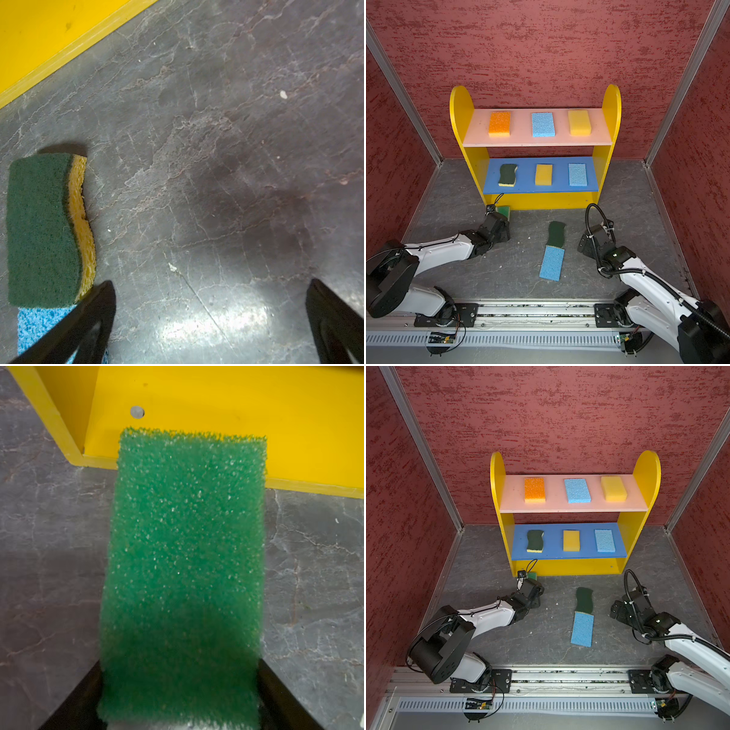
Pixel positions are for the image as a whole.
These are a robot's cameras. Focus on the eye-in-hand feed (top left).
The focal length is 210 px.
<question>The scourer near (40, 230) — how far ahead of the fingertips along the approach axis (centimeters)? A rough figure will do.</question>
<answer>Roughly 6 centimeters</answer>
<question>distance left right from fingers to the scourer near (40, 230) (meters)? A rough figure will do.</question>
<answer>Left: 0.13 meters</answer>
